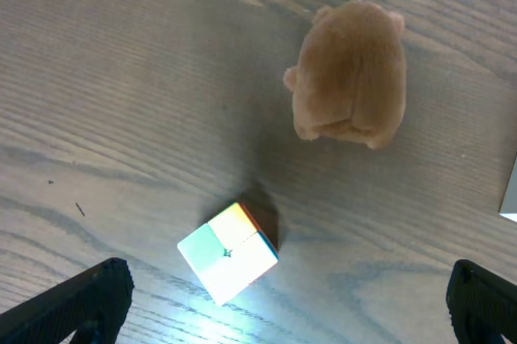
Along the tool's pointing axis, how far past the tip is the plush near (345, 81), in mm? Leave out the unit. 152
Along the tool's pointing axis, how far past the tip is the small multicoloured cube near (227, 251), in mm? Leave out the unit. 102
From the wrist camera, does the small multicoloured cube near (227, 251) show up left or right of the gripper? left
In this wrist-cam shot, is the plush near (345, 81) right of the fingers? Yes.
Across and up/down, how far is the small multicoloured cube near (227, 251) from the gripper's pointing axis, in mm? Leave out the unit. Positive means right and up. (-37, -81)
